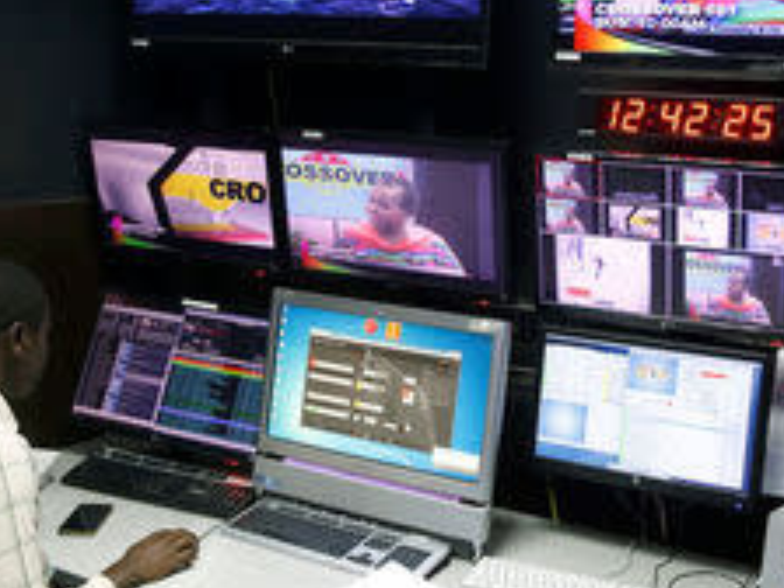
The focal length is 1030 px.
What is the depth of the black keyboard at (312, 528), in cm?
243.0
